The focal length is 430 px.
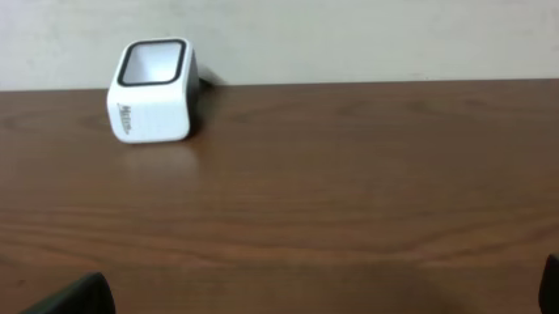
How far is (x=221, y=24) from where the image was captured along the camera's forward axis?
58.3 centimetres

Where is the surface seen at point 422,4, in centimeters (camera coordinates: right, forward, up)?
(18.6, 53.4, 19.9)

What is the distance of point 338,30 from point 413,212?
0.303m

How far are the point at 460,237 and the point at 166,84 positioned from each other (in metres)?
0.340

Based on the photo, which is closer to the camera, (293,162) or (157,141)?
(293,162)

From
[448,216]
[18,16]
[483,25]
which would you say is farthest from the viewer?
[18,16]

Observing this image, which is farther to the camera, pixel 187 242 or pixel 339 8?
pixel 339 8

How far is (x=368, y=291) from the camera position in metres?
0.297

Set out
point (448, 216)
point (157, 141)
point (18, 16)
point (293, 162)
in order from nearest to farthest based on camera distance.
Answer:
point (448, 216), point (293, 162), point (157, 141), point (18, 16)

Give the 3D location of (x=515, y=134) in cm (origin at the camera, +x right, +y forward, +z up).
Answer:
(26.3, 45.1, 2.6)

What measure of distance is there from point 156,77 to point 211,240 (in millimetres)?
224

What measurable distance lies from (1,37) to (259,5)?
1.245ft

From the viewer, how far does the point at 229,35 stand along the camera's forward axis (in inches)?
23.27

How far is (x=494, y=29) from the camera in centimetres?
53.9

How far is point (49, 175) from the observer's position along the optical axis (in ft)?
1.528

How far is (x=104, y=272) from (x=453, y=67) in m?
0.494

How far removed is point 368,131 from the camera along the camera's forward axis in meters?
0.485

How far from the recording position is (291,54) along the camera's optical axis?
0.593m

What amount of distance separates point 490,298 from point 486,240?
5.8 centimetres

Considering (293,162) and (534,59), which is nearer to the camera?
(293,162)

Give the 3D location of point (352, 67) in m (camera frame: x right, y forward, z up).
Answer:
(0.104, 0.592, 0.127)

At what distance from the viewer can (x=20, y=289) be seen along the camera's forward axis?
1.094ft

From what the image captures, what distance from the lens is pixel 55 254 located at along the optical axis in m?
0.361
